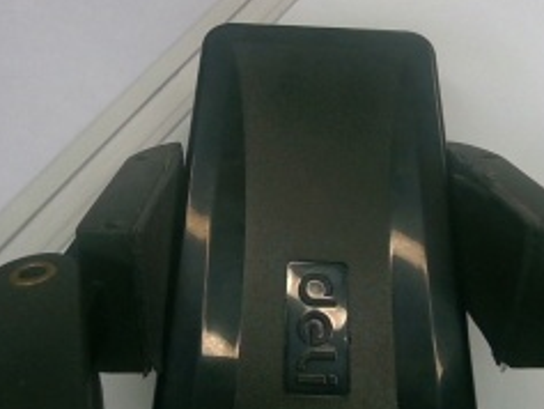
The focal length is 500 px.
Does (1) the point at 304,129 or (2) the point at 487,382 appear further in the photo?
(2) the point at 487,382

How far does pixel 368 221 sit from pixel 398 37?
3.7 centimetres

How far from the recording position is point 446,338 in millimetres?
74

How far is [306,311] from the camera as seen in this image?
74 mm

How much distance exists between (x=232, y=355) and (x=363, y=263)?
0.94 inches

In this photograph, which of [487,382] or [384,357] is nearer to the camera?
[384,357]

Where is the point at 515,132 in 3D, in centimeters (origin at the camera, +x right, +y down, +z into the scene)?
(6.5, -1.9, 13.2)

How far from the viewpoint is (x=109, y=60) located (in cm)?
14.8

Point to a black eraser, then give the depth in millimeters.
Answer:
(311, 244), 78 millimeters

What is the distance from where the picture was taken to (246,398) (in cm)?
7.0

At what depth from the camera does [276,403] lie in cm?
7.0

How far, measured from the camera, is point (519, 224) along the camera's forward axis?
0.228 ft

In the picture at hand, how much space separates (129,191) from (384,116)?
0.045 m

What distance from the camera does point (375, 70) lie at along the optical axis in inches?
3.52

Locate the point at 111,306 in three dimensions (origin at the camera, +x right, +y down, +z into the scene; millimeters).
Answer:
(-21, 14, 67)

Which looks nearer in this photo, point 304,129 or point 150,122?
point 304,129

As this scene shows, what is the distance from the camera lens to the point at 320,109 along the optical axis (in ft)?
0.285

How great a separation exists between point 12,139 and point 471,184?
11.8 centimetres
